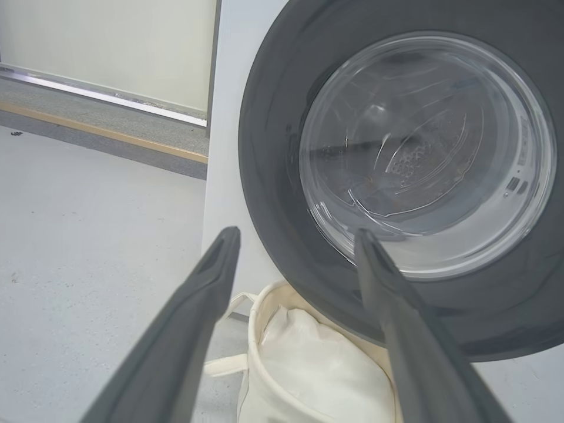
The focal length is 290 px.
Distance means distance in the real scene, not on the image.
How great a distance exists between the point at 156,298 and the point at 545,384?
1.007 m

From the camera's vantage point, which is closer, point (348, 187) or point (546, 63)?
point (546, 63)

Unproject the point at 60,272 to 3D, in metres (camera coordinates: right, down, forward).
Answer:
(-0.570, 0.157, 0.777)

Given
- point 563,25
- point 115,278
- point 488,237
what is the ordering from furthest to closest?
point 115,278, point 488,237, point 563,25

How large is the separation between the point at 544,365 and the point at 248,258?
854 mm

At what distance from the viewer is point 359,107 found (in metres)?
0.431

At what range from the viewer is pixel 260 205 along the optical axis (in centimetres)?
48.4

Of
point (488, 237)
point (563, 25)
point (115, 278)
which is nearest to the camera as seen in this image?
point (563, 25)

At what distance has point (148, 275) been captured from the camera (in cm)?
80.9

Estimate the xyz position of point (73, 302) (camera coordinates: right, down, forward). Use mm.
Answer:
(-488, 214, 706)

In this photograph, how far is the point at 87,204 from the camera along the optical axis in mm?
1045

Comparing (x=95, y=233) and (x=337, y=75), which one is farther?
(x=95, y=233)

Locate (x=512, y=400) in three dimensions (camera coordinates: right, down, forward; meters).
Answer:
(0.533, 0.441, 0.621)

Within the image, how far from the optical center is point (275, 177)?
46.3 cm

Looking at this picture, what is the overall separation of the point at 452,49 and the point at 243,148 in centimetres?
31.6

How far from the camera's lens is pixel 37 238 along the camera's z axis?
86.8 cm

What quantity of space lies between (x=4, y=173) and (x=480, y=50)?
1.517 m

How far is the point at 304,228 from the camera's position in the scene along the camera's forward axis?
19.36 inches

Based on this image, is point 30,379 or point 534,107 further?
point 30,379

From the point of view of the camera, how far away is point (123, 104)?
157.4 cm

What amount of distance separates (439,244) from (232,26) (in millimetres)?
481

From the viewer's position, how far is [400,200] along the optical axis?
49.1 centimetres

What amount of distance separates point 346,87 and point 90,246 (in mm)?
845
